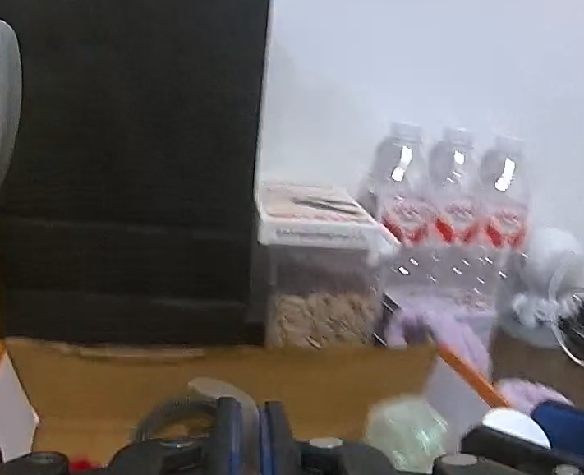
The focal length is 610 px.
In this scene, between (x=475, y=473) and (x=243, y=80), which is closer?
(x=475, y=473)

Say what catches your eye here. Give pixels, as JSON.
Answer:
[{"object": "open box", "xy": [231, 385]}]

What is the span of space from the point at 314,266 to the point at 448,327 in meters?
0.124

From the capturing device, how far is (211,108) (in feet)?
1.589

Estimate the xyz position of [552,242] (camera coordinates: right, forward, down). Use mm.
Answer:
(296, 655, 4)

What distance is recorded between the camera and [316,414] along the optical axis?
1.457 ft

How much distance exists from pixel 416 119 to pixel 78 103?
1.152 feet

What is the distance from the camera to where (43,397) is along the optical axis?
0.393 metres

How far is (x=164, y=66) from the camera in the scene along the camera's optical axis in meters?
0.474

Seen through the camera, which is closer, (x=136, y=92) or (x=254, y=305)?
(x=136, y=92)

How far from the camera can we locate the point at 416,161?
0.630m

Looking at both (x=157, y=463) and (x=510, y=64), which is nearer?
(x=157, y=463)

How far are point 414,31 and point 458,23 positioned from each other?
0.178ft

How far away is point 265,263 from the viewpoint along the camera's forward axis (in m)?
0.538

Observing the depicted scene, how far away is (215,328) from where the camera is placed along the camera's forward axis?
52.7 cm

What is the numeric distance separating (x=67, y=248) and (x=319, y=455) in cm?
43.7

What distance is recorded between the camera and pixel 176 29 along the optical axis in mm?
468

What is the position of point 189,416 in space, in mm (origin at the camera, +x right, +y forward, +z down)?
(-72, 416, 126)
